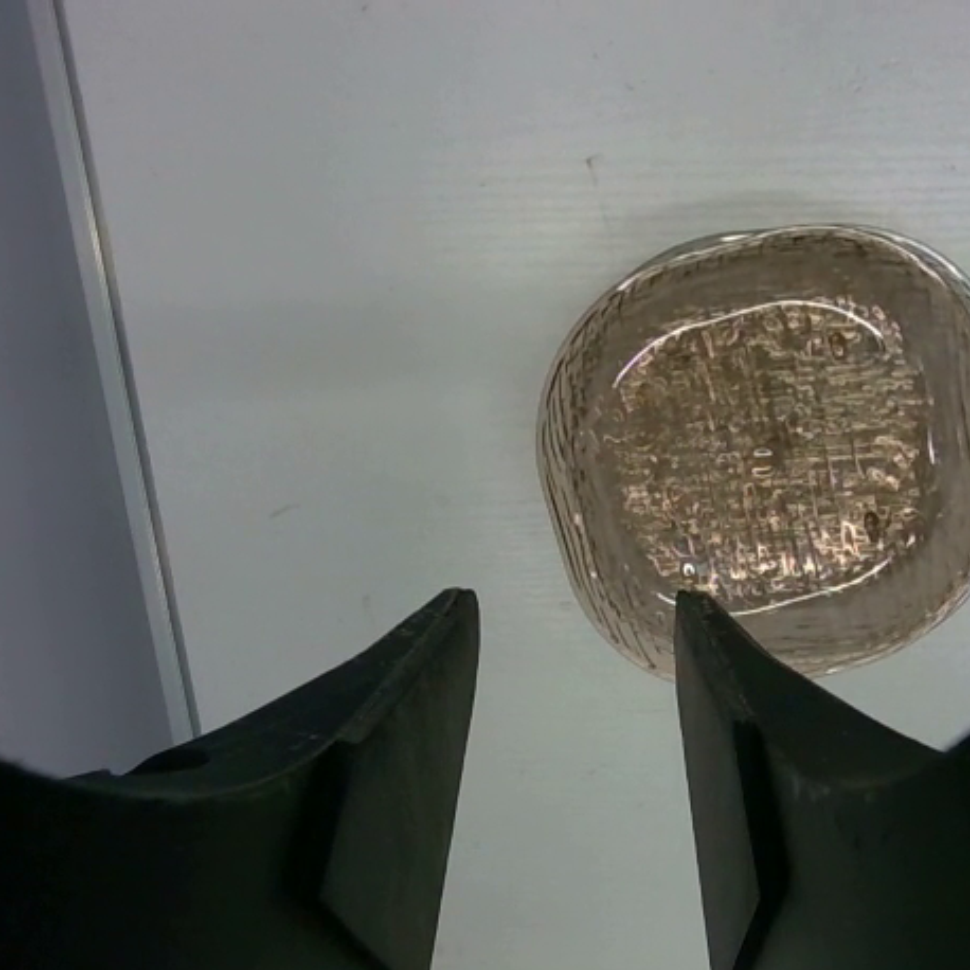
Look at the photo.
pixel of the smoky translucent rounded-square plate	(780, 445)
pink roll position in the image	not in view
